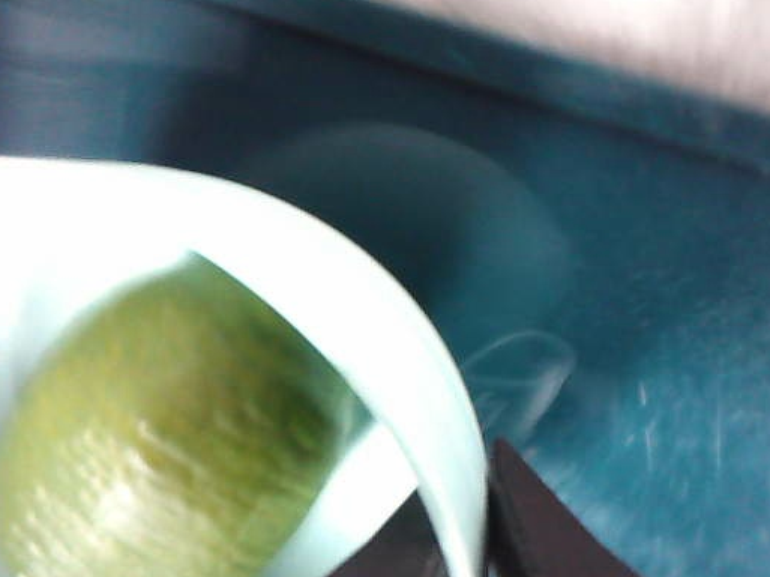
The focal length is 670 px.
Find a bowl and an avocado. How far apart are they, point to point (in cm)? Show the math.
Bowl: pixel (360, 317), depth ≈ 10.3 cm
Avocado: pixel (152, 469), depth ≈ 10.4 cm
Gap in the image plane ≈ 4.0 cm
Depth gap = 10.4 − 10.3 = 0.1 cm
Distance = √(gap in the image plane² + depth gap²) = √(4.0² + 0.1²) = 4.0 cm
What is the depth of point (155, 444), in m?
0.104
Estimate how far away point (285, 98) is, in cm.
15.0
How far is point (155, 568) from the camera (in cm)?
10.9
